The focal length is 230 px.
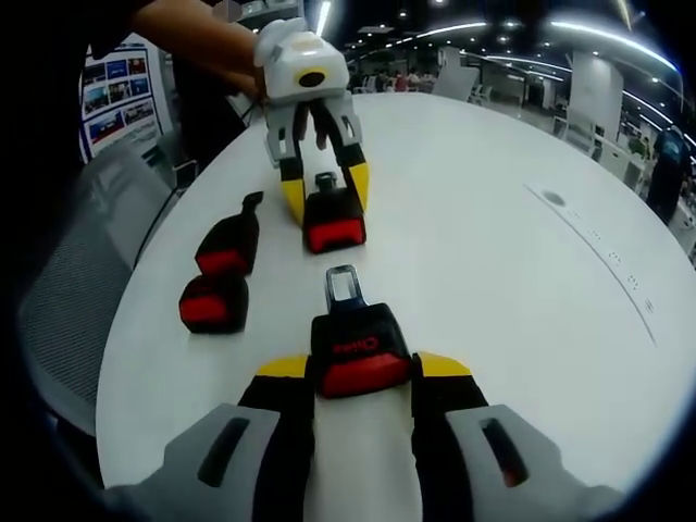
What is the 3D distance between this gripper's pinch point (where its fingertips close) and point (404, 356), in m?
0.030

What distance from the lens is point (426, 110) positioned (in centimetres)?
69.3

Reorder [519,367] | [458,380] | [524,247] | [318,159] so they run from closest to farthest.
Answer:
1. [458,380]
2. [519,367]
3. [524,247]
4. [318,159]

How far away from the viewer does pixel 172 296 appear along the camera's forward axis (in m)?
0.176

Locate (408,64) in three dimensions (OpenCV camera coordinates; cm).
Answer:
(136.0, -489.7, 421.5)

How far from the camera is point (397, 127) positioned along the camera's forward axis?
0.496 m

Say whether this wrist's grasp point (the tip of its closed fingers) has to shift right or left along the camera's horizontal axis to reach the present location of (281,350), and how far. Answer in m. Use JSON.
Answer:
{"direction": "left", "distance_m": 0.052}

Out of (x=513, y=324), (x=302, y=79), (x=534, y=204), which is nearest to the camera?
(x=513, y=324)

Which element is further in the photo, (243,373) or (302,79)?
(302,79)

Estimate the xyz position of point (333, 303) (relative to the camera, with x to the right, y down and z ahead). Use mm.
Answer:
(-14, 31, 148)

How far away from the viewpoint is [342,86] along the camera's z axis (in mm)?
175

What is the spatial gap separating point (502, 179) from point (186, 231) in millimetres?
461

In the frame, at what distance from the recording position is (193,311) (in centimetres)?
13.0

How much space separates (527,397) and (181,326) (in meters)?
0.264

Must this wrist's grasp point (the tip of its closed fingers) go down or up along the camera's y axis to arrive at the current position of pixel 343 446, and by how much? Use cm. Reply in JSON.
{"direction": "down", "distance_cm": 3.8}

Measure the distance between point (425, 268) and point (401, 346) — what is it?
0.079 meters

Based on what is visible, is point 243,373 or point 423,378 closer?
point 423,378

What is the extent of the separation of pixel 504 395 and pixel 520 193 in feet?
0.868

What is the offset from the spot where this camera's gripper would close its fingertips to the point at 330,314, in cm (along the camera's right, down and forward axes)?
(-1.9, -2.8, 0.5)

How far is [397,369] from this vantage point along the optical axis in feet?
0.342

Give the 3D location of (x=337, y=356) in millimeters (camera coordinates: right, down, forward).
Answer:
(-9, 50, 107)

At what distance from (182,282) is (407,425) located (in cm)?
23.7

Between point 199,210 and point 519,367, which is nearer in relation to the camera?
point 519,367

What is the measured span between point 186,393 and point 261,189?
28.4cm

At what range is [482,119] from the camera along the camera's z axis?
2.035ft

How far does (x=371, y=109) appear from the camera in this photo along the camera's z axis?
2.484ft

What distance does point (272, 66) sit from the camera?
13.4 cm
